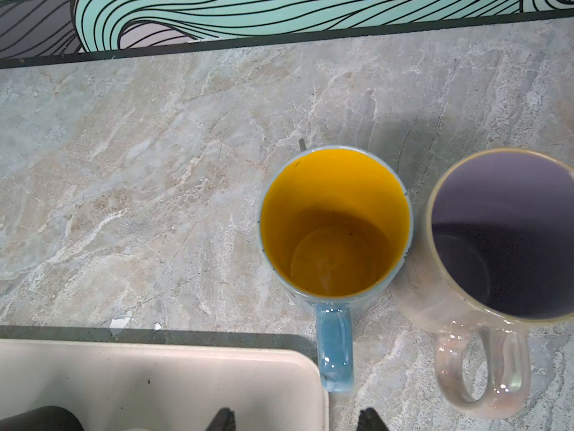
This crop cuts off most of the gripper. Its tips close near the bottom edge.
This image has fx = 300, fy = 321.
<question>how far away is the yellow-lined mug at pixel column 309, row 199 from the camera in this shot</question>
<answer>21.3 cm</answer>
<question>How far would the fingers have to move in a straight line to touch the purple-lined mug at pixel column 526, row 195?</question>
<answer>18.1 cm</answer>
<question>How far is the yellow-lined mug at pixel column 309, row 199 displaced sideways from the gripper fingers?</question>
<answer>Right 1.4 cm</answer>
